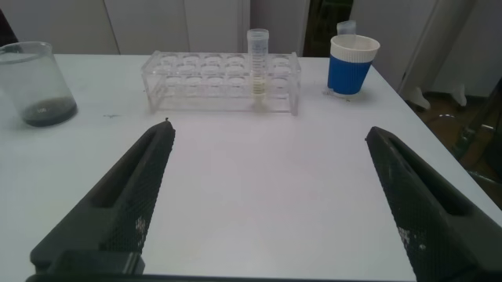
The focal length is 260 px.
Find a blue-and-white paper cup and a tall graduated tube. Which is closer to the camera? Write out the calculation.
Blue-and-white paper cup: pixel (354, 61), depth: about 40.6 cm
Tall graduated tube: pixel (256, 34), depth: about 35.6 cm
Compare the depths: 35.6 < 40.6
Closer: tall graduated tube
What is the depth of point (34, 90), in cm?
34.9
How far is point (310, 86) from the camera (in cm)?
48.9
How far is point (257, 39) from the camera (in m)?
0.355
